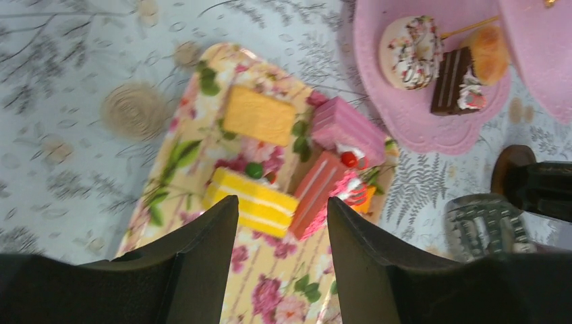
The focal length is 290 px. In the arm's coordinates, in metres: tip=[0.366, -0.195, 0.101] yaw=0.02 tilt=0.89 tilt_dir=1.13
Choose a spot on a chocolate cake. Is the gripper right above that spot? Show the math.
Chocolate cake: at (457, 96)
Where the gripper would land: (241, 183)
Offset right in the image ≈ 0.238 m
Offset up in the image ≈ 0.076 m
Image right, in the arm's axes = (cos(yaw), sin(yaw)) = (cos(0.02), sin(0.02)) = (1.000, 0.020)
Image up, in the arm's axes = (-sin(yaw), cos(yaw)) = (-0.020, 1.000)
Move = offset right * image right + offset up * image up = 0.238 * (1.000, 0.020) + 0.076 * (-0.020, 1.000) = (0.236, 0.081) m
Target = tip + move = (0.366, -0.195) + (0.236, 0.081) = (0.602, -0.114) m
Distance to move = sqrt(0.236^2 + 0.081^2) = 0.250 m
Lined up (within 0.02 m)? 0.250 >= 0.02, so no
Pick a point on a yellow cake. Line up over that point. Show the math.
Yellow cake: at (267, 206)
Where the gripper would land: (241, 183)
Offset right in the image ≈ 0.019 m
Offset up in the image ≈ -0.017 m
Image right, in the arm's axes = (cos(yaw), sin(yaw)) = (cos(0.02), sin(0.02)) = (1.000, 0.020)
Image up, in the arm's axes = (-sin(yaw), cos(yaw)) = (-0.020, 1.000)
Move = offset right * image right + offset up * image up = 0.019 * (1.000, 0.020) + (-0.017) * (-0.020, 1.000) = (0.019, -0.017) m
Target = tip + move = (0.366, -0.195) + (0.019, -0.017) = (0.385, -0.212) m
Distance to move = sqrt(0.019^2 + (-0.017)^2) = 0.025 m
Lined up to begin with (within 0.02 m)? 0.025 >= 0.02, so no
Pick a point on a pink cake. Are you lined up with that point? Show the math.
Pink cake: at (342, 127)
Where the gripper would land: (241, 183)
Offset right in the image ≈ 0.080 m
Offset up in the image ≈ 0.040 m
Image right, in the arm's axes = (cos(yaw), sin(yaw)) = (cos(0.02), sin(0.02)) = (1.000, 0.020)
Image up, in the arm's axes = (-sin(yaw), cos(yaw)) = (-0.020, 1.000)
Move = offset right * image right + offset up * image up = 0.080 * (1.000, 0.020) + 0.040 * (-0.020, 1.000) = (0.079, 0.042) m
Target = tip + move = (0.366, -0.195) + (0.079, 0.042) = (0.445, -0.153) m
Distance to move = sqrt(0.079^2 + 0.042^2) = 0.089 m
Lined up (within 0.02 m)? 0.089 >= 0.02, so no
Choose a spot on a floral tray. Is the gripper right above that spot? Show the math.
Floral tray: at (280, 286)
Where the gripper would land: (241, 183)
Offset right in the image ≈ 0.045 m
Offset up in the image ≈ -0.101 m
Image right, in the arm's axes = (cos(yaw), sin(yaw)) = (cos(0.02), sin(0.02)) = (1.000, 0.020)
Image up, in the arm's axes = (-sin(yaw), cos(yaw)) = (-0.020, 1.000)
Move = offset right * image right + offset up * image up = 0.045 * (1.000, 0.020) + (-0.101) * (-0.020, 1.000) = (0.047, -0.100) m
Target = tip + move = (0.366, -0.195) + (0.047, -0.100) = (0.413, -0.295) m
Distance to move = sqrt(0.047^2 + (-0.100)^2) = 0.110 m
Lined up (within 0.02 m)? 0.110 >= 0.02, so no
